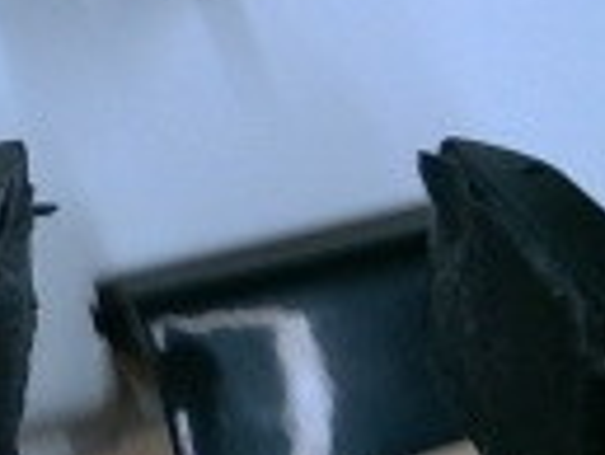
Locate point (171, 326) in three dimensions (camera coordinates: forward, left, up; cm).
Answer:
(14.1, 1.9, -1.3)

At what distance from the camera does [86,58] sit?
0.169 meters

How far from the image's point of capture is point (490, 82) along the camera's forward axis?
0.631 feet

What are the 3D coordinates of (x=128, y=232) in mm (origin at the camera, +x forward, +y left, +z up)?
(163, 28, -1)

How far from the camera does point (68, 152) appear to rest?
0.163 meters

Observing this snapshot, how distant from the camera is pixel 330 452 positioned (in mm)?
143

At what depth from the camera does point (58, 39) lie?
168 mm

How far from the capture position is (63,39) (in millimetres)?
168

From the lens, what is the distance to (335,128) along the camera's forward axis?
0.179 m

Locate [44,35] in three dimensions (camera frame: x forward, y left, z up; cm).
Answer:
(16.8, 4.4, 3.3)

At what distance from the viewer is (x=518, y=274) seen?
86mm

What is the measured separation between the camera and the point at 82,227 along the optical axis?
16.1cm
